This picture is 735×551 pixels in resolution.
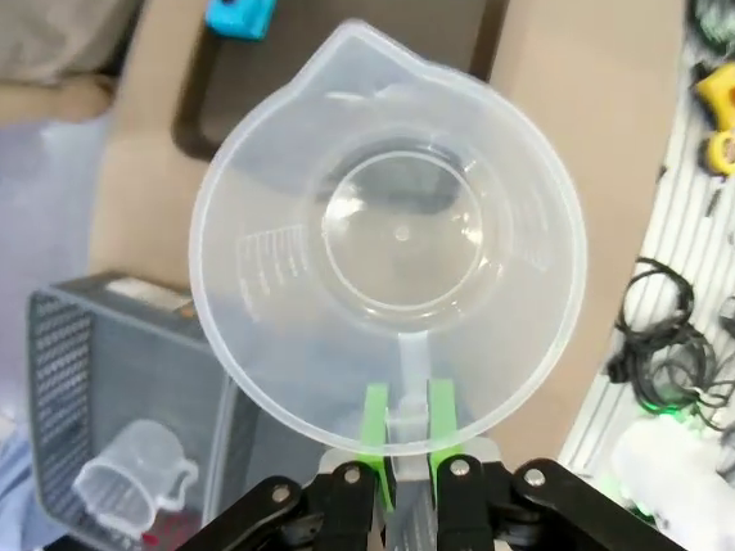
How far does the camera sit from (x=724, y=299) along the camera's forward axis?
59.3 cm

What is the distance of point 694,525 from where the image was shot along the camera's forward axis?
0.418 metres

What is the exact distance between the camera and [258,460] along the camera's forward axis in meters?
0.516

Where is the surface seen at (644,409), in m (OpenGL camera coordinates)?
(0.421, -0.201, -0.603)

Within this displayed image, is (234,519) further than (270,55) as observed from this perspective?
No

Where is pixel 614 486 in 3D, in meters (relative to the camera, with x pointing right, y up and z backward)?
(0.407, -0.344, -0.638)

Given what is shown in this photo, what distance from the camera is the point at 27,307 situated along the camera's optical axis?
1.184ft

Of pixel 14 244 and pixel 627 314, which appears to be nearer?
pixel 627 314

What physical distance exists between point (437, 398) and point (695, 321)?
2.245 feet

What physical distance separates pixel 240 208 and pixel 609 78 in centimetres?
45.5

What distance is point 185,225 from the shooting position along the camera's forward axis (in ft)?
1.548

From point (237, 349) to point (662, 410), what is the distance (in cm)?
70.2

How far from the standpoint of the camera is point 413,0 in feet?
1.348

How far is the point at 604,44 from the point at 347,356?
1.491 feet

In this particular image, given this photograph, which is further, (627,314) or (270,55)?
(627,314)

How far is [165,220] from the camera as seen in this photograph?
18.57 inches

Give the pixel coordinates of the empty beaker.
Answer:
[393,227]

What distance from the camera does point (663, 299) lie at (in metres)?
0.600
